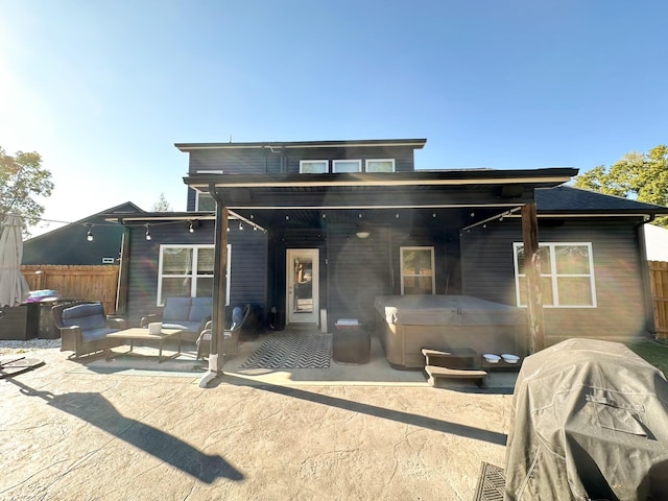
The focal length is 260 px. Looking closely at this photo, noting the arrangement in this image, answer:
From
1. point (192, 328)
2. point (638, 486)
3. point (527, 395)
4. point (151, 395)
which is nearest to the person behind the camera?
point (638, 486)

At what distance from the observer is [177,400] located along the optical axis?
10.8 ft

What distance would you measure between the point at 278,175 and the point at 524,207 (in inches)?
150

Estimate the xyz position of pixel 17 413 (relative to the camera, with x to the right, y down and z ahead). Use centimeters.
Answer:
(-358, 185, 295)

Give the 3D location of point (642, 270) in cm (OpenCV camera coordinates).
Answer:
(785, 52, 664)

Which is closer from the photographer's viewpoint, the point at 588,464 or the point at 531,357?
the point at 588,464

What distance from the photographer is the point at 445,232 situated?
23.4ft

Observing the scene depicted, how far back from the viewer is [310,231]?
766 cm

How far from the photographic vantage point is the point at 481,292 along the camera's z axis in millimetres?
6926

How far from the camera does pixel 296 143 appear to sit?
827cm

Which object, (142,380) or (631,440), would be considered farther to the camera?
(142,380)

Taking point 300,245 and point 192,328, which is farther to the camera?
point 300,245

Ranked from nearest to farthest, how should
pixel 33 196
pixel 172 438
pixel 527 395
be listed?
pixel 527 395
pixel 172 438
pixel 33 196

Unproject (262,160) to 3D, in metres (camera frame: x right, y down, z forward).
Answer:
(-2.36, -2.98, 8.59)

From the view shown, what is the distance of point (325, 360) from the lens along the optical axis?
4730 mm

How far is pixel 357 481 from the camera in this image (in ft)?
6.59

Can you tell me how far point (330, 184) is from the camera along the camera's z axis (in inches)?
149

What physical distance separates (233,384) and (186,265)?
192 inches

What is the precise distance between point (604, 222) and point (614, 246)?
26.3 inches

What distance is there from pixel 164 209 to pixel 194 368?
44.3 m

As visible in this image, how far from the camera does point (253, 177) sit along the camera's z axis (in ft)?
12.5

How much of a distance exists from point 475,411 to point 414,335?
1.35 meters

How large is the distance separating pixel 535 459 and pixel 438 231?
6305 mm
